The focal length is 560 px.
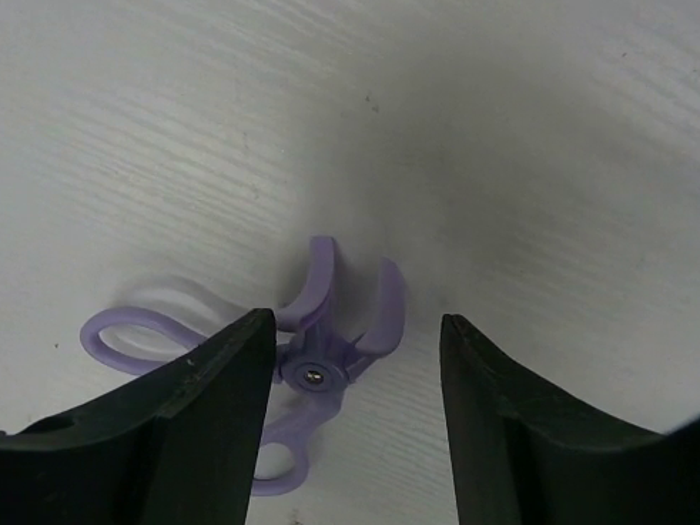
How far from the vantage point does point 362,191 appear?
0.140m

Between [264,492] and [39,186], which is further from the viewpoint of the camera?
[264,492]

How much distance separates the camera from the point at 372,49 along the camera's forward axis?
125 mm

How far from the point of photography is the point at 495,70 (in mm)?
124

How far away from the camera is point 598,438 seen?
6.6 cm

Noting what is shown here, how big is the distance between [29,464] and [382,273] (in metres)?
0.109

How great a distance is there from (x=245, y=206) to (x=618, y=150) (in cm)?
9.3

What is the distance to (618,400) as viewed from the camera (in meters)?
0.160

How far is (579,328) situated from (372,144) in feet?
0.250

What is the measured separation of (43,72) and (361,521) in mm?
169

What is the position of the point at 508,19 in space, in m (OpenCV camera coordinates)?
(0.034, -0.053, 0.119)

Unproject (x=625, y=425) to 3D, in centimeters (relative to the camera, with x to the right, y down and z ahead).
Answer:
(3.7, 2.2, 7.3)

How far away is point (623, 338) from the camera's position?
151 mm

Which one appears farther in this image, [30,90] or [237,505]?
[30,90]

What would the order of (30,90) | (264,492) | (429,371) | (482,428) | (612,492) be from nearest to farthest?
(612,492), (482,428), (30,90), (429,371), (264,492)

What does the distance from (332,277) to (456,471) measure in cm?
5.8

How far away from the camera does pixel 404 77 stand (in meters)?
0.127

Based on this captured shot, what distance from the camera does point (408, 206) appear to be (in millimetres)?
141

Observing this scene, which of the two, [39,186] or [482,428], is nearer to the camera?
[482,428]

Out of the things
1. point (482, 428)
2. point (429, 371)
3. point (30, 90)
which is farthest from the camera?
point (429, 371)

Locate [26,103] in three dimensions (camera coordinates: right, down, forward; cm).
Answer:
(-8.0, -3.9, 14.0)

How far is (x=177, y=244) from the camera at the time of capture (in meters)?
0.153

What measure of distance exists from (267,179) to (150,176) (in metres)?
0.031
